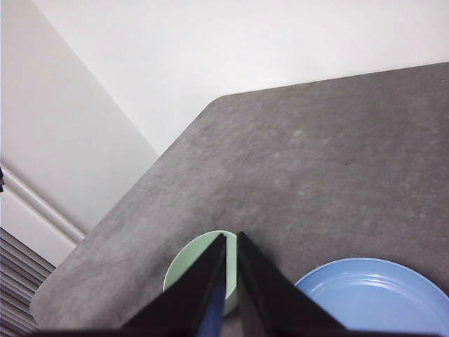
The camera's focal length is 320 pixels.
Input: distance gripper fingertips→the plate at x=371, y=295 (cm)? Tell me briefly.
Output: roughly 32.4 centimetres
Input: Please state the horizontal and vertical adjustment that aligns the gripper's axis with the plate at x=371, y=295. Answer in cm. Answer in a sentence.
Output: It's 16.6 centimetres right and 20.3 centimetres down in the gripper's frame.
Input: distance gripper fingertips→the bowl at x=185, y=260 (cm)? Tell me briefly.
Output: roughly 43.9 centimetres
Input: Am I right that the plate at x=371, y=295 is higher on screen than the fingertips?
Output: No.
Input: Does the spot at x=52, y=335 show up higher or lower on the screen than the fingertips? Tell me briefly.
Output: In the frame, the spot at x=52, y=335 appears lower than the fingertips.
